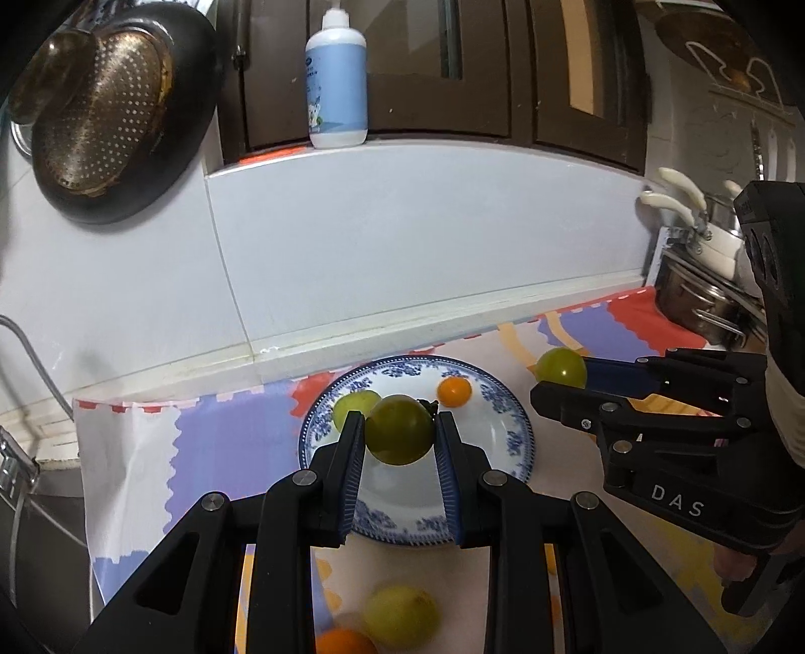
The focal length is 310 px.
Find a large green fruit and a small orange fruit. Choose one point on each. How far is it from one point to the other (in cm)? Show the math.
Large green fruit: at (401, 432), depth ~ 10.5 cm
Small orange fruit: at (454, 391), depth ~ 30.2 cm
Difference across the image ~ 5.7 cm
Depth difference = 30.2 - 10.5 = 19.7 cm
Straight-line distance = sqrt(difference across the image**2 + depth difference**2) = sqrt(5.7**2 + 19.7**2) = 20.5 cm
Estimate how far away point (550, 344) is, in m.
0.393
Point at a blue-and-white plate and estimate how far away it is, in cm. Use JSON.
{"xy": [398, 509], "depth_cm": 22.0}
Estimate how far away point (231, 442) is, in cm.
27.6
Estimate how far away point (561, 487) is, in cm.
22.7
